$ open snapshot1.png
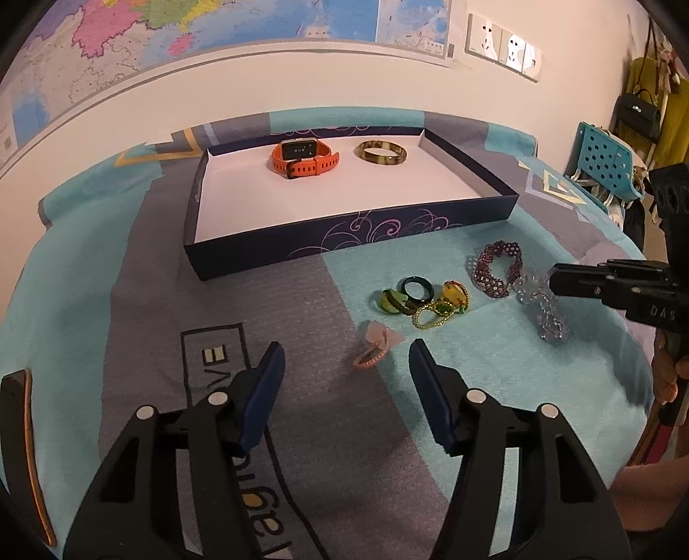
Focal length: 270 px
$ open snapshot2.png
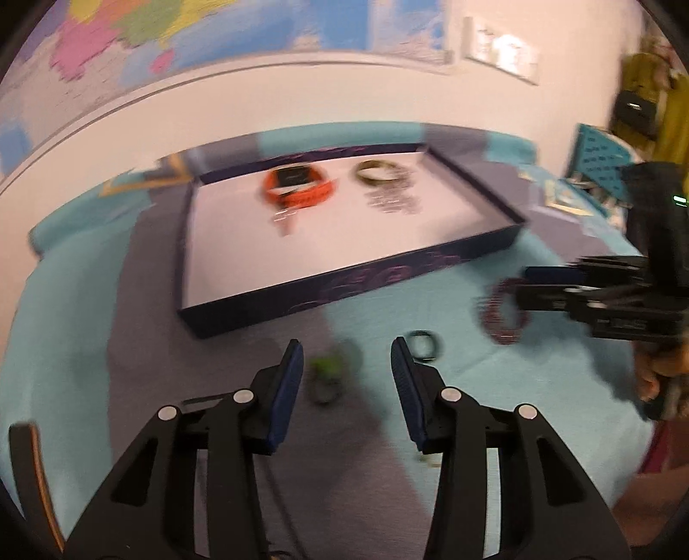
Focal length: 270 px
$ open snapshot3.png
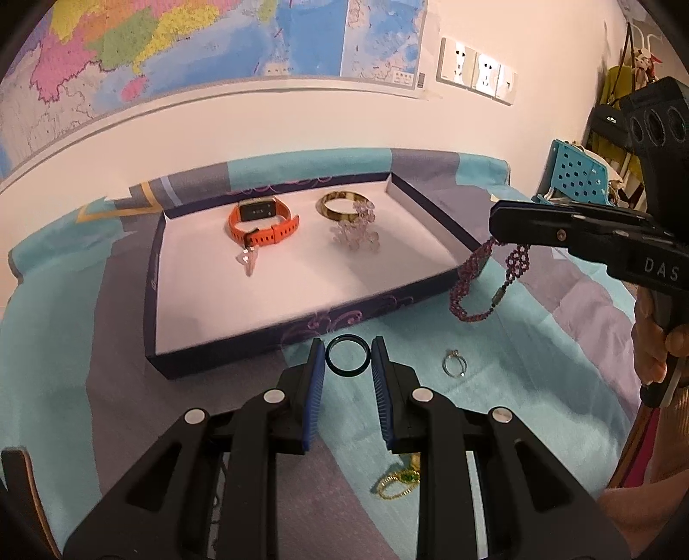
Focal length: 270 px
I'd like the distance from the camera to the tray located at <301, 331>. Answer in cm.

17.1

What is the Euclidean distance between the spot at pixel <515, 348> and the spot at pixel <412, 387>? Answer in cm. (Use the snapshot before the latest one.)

11.9

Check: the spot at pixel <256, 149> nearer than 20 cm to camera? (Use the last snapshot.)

no

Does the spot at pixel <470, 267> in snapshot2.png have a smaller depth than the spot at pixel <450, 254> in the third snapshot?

yes

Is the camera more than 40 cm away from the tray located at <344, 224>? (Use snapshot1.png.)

no

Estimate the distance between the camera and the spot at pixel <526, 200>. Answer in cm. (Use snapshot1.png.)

28.0

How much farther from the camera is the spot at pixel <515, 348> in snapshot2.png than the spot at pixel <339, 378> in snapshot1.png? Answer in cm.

2.6

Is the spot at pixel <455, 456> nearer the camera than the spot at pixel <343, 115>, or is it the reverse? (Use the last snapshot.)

spot at pixel <455, 456>

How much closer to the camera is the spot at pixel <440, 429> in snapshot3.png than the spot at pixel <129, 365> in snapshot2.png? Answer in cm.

6.6

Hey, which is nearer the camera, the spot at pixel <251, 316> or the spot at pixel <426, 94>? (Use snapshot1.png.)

spot at pixel <251, 316>

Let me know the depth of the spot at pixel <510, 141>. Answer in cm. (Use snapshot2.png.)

44.6

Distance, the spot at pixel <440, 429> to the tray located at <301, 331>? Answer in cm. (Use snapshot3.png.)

12.3

